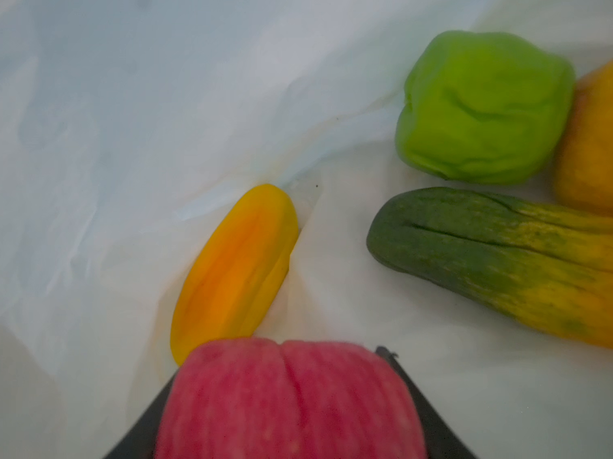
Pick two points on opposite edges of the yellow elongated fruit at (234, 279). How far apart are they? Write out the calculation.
Physical size ≈ 5.8 cm
Opposite edges: (196, 259), (272, 300)
Size in pixels = √((272 - 196)² + (300 - 259)²) = 86 px
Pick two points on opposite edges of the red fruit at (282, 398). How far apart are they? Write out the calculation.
Physical size ≈ 6.0 cm
Opposite edges: (168, 398), (412, 398)
Size in pixels = 412 - 168 = 244 px
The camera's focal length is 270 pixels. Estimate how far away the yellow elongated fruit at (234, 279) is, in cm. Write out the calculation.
Depth = focal length × physical size / size in pixels = 270 × 5.8 / 86 = 18.2 cm
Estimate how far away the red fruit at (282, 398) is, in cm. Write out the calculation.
Depth = focal length × physical size / size in pixels = 270 × 6.0 / 244 = 6.6 cm
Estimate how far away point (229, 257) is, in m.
0.176
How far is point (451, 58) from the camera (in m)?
0.127
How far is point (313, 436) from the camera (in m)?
0.058
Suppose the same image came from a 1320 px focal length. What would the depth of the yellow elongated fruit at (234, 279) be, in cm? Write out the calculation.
Depth = focal length × physical size / size in pixels = 1320 × 5.8 / 86 = 89.0 cm
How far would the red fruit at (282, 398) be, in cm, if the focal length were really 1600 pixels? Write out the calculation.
Depth = focal length × physical size / size in pixels = 1600 × 6.0 / 244 = 39.3 cm
